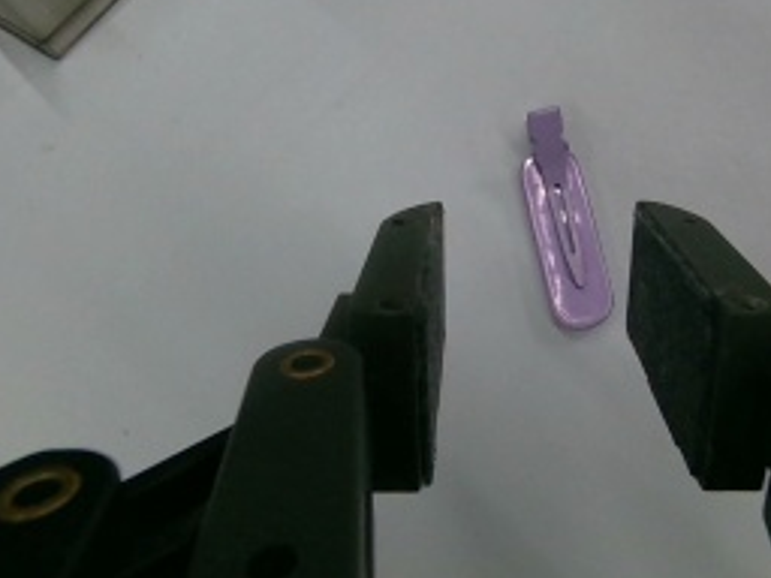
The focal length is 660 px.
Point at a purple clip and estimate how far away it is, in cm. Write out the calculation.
Position in the image: (564, 233)
Opposite edges: (534, 112), (588, 325)
Size in pixels = sqrt((588 - 534)^2 + (325 - 112)^2) = 220 px
Actual size: about 5.2 cm
Depth = focal length * actual size / size in pixels = 660 * 5.2 / 220 = 15.6 cm
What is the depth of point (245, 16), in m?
0.185
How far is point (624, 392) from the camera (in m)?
0.153
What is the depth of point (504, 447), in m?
0.152
